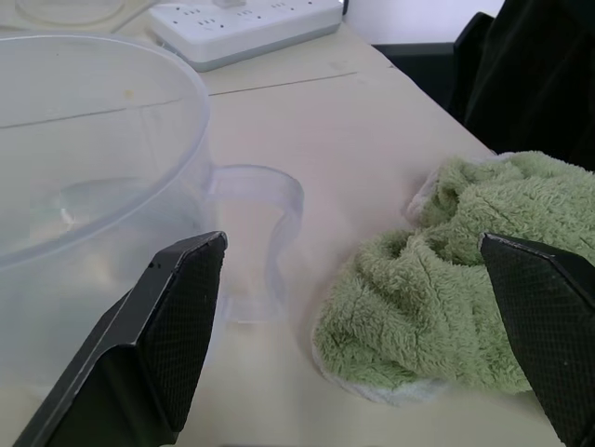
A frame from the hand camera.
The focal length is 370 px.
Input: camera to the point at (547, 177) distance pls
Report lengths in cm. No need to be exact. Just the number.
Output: 17
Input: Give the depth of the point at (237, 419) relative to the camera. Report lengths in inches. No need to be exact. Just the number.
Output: 5
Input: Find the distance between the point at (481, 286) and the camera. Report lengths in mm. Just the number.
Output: 132
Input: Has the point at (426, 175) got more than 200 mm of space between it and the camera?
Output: Yes
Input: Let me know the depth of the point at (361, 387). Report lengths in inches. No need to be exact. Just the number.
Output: 6
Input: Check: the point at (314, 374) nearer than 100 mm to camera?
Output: No
